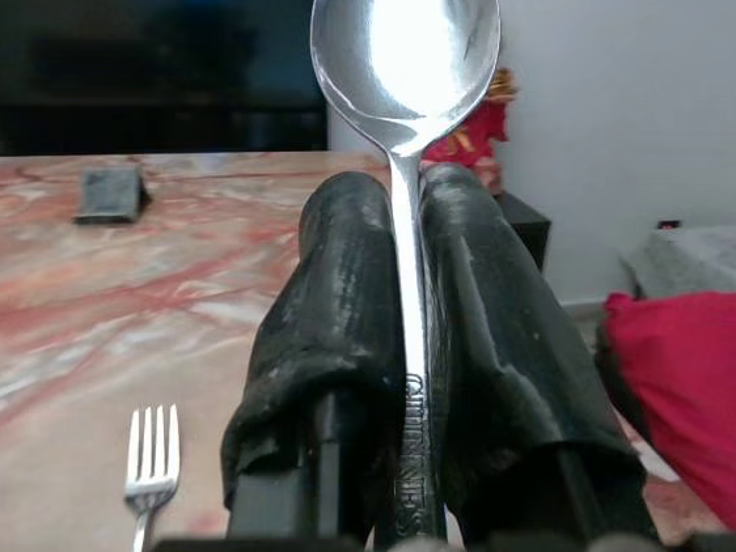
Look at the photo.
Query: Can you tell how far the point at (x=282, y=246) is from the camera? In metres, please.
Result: About 0.519 metres.
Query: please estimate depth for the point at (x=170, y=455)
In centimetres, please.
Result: Looks like 27.1 centimetres.
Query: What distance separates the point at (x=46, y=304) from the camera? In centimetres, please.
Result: Depth: 41.0 centimetres.
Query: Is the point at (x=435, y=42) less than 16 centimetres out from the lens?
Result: yep
